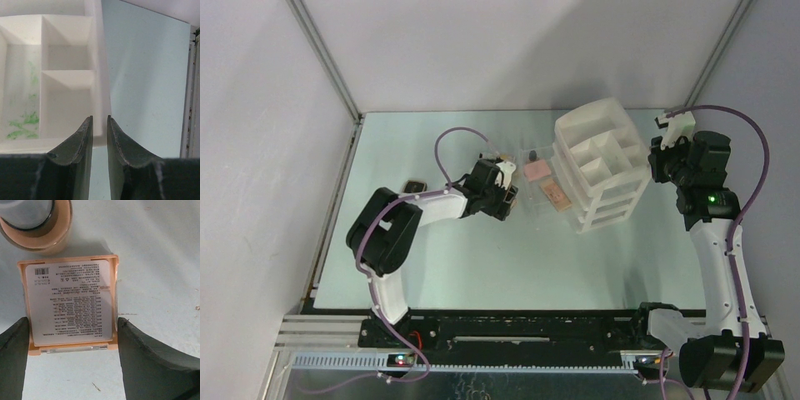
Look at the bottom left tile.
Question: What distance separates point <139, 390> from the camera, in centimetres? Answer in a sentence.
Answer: Looking through the camera, point <139, 390> is about 9.7 centimetres away.

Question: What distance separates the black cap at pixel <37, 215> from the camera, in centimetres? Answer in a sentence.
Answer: Looking through the camera, the black cap at pixel <37, 215> is about 6.7 centimetres away.

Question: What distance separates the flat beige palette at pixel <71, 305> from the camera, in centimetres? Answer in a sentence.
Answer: Looking through the camera, the flat beige palette at pixel <71, 305> is about 13.4 centimetres away.

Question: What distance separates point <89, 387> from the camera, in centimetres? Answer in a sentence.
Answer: Looking through the camera, point <89, 387> is about 16.6 centimetres away.

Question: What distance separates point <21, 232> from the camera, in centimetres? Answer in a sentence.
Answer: Looking through the camera, point <21, 232> is about 8.3 centimetres away.

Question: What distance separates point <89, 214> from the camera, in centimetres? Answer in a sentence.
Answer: Looking through the camera, point <89, 214> is about 14.0 centimetres away.

